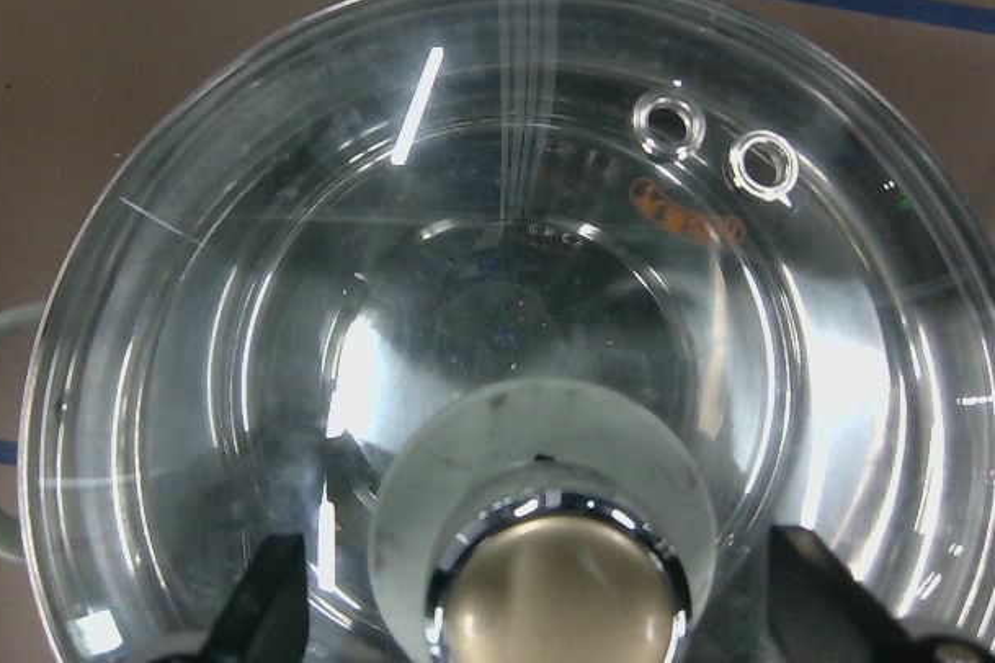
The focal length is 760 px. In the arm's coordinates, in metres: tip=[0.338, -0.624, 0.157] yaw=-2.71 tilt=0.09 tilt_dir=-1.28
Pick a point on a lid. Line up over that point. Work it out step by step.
Lid: at (466, 182)
Going straight down, the gripper lands at: (531, 544)
Gap right in the picture ≈ -0.012 m
Gap up in the picture ≈ 0.086 m
Picture right, in the arm's axes = (cos(yaw), sin(yaw)) = (cos(-2.71), sin(-2.71)) = (-0.908, -0.418)
Picture up, in the arm's axes = (-sin(yaw), cos(yaw)) = (0.418, -0.908)
Move = gap right · picture right + gap up · picture up = -0.012 · (-0.908, -0.418) + 0.086 · (0.418, -0.908) = (0.047, -0.073) m
Goal = tip + move = (0.338, -0.624) + (0.047, -0.073) = (0.385, -0.697) m
Distance to move = √(0.047² + (-0.073)²) = 0.087 m
Lined up before moving (within 0.02 m)? 0.087 ≥ 0.02, so no
